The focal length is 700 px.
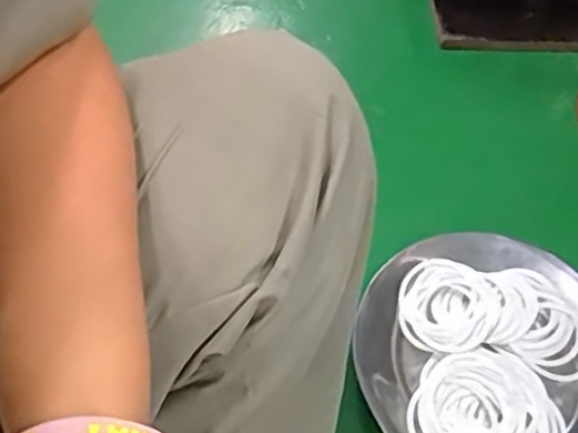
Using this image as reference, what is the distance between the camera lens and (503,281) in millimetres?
625

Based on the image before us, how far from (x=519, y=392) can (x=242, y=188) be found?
35.4 centimetres

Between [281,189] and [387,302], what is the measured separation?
13.79 inches

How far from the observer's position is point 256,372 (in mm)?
335

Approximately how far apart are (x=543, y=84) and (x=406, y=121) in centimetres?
23.1

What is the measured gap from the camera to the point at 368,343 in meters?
0.629

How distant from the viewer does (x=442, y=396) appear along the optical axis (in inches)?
22.42

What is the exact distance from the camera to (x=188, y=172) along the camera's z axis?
0.315m

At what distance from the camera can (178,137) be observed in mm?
319

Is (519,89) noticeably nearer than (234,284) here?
No

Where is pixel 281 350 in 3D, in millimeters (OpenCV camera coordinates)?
(-3, 62, 335)

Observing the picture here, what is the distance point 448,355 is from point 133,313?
0.384 m

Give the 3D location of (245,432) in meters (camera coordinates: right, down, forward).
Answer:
(-0.021, 0.106, 0.359)

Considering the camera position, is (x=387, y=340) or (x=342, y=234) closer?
(x=342, y=234)

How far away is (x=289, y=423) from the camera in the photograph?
39.9cm

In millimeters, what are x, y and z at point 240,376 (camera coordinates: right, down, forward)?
(-22, 73, 331)

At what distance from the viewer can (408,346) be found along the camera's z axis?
60.4 cm

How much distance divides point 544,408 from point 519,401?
2.0 centimetres

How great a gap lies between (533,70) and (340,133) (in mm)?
584

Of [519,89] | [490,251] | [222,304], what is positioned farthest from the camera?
[519,89]

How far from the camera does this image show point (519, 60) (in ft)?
2.706

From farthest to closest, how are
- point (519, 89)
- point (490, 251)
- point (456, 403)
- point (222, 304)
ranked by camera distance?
point (519, 89), point (490, 251), point (456, 403), point (222, 304)

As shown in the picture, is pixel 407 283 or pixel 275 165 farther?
pixel 407 283
